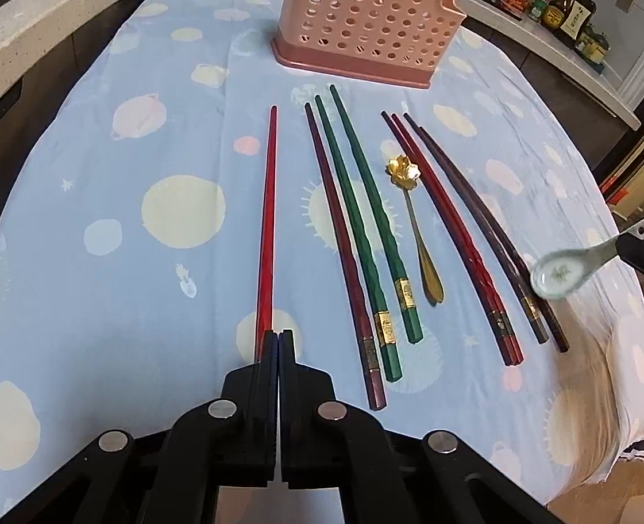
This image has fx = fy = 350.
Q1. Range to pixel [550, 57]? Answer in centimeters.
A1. 66.4

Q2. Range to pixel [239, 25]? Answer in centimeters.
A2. 33.1

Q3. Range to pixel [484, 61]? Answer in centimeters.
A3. 51.1

